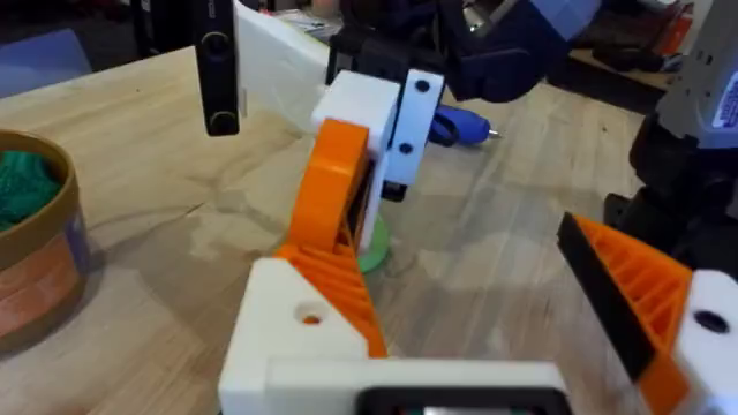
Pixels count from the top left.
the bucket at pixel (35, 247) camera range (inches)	10
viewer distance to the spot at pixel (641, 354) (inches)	5
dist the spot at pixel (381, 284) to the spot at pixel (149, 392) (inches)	8
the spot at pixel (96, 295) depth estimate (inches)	12
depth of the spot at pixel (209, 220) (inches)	16
